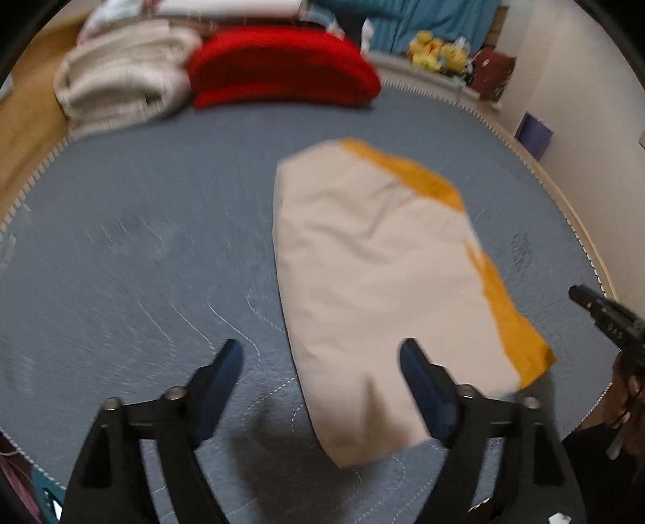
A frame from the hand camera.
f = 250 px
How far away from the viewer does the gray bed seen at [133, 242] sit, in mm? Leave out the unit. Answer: 292
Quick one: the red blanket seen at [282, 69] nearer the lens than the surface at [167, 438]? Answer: no
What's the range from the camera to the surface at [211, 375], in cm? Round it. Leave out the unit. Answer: 8
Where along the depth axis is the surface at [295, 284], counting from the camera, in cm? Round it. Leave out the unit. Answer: 21
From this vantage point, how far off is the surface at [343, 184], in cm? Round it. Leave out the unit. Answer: 26
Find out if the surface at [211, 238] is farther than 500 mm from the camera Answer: no
